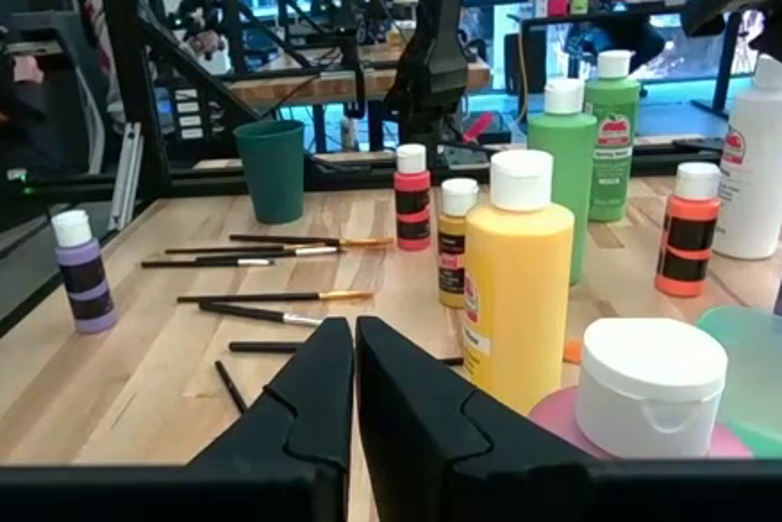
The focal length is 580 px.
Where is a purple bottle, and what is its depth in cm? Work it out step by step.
Position in the image: (79, 249)
Edge pixels: (67, 211), (100, 332)
Apparent size = sqrt((100 - 67)**2 + (332 - 211)**2) = 125 px
Physical size ~ 10.4 cm
Depth = focal length * physical size / apparent size = 580 * 10.4 / 125 = 48.3 cm
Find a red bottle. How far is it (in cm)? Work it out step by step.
Position in the image: (411, 177)
Edge pixels: (410, 145), (415, 248)
Apparent size = sqrt((415 - 410)**2 + (248 - 145)**2) = 103 px
Physical size ~ 10.1 cm
Depth = focal length * physical size / apparent size = 580 * 10.1 / 103 = 56.9 cm
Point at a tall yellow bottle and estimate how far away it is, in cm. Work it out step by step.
Position in the image: (518, 227)
Edge pixels: (467, 277), (568, 285)
Apparent size = sqrt((568 - 467)**2 + (285 - 277)**2) = 101 px
Physical size ~ 4.6 cm
Depth = focal length * physical size / apparent size = 580 * 4.6 / 101 = 26.4 cm
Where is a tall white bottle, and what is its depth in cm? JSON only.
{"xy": [772, 106], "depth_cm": 44.1}
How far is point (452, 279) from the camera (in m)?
0.457
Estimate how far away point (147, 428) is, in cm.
36.8
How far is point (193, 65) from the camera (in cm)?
73.0
